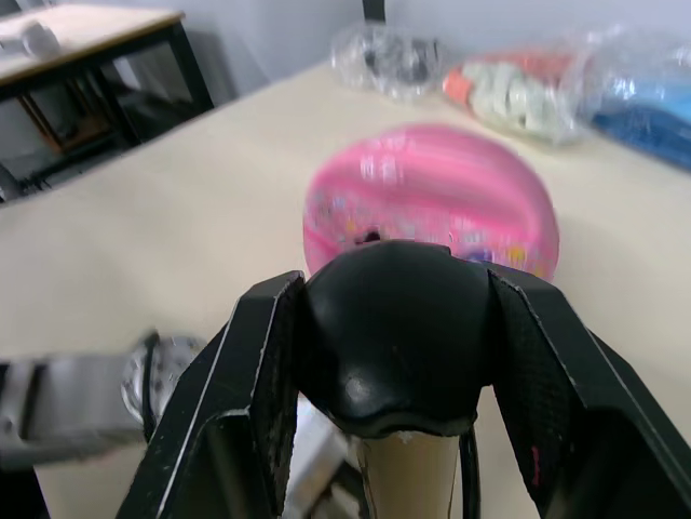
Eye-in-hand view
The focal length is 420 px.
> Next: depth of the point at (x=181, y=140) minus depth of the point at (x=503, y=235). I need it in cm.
That's about 47.6 centimetres.
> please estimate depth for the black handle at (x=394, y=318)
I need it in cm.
It's roughly 7.6 centimetres from the lens.
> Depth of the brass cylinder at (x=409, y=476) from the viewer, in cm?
About 7.8 centimetres from the camera.
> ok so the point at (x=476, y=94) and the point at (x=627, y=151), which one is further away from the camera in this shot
I'd go with the point at (x=476, y=94).
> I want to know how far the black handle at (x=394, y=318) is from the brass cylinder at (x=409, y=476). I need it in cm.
Approximately 3.0 centimetres.
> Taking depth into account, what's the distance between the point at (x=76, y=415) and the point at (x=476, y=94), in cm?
approx 57.6 centimetres
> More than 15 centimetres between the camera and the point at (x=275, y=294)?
nope
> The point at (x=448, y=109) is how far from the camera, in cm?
The depth is 64.6 centimetres.
